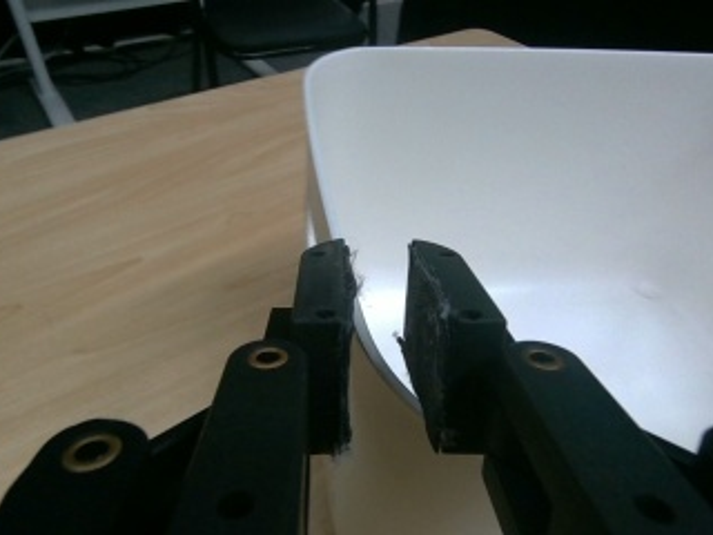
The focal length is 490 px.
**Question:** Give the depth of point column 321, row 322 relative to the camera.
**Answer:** It's roughly 77 millimeters from the lens.

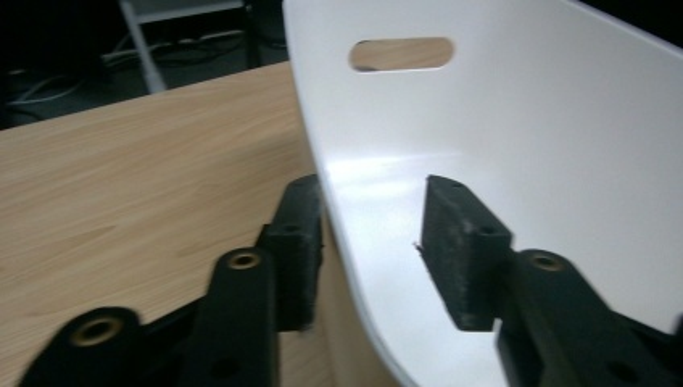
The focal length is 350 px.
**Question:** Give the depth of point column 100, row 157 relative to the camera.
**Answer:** It's roughly 332 millimeters from the lens.

